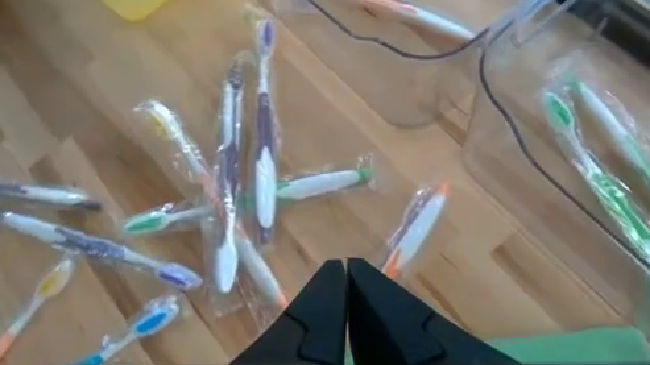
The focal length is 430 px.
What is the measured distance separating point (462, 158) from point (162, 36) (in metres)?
0.269

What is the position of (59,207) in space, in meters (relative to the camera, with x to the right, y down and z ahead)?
(-0.207, 0.020, 0.324)

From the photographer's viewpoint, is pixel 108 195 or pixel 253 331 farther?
pixel 108 195

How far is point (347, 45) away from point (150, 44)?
0.556ft

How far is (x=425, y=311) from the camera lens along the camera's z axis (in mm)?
74

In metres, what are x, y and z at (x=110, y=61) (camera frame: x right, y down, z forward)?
(-0.186, -0.105, 0.365)

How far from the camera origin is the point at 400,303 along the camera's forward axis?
0.077m

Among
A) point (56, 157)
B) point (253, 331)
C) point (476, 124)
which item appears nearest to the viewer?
point (253, 331)

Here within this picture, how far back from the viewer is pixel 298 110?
33.1 cm

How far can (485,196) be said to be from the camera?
0.295 meters

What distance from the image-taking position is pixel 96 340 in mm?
290

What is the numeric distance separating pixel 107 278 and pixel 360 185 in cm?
19.7

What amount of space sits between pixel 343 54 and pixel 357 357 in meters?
0.291

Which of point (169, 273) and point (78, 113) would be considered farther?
point (78, 113)

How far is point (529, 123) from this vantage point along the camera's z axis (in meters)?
0.309

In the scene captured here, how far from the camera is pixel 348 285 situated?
0.286 feet

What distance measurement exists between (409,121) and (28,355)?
324mm

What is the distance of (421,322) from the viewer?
0.227ft

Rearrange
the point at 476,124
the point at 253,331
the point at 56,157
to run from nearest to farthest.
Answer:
the point at 253,331, the point at 476,124, the point at 56,157

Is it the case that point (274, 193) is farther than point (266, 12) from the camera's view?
No

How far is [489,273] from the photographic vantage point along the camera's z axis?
27.9 cm

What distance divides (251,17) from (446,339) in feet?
1.150

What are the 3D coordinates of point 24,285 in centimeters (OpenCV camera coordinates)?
(-22.7, 7.7, 30.8)
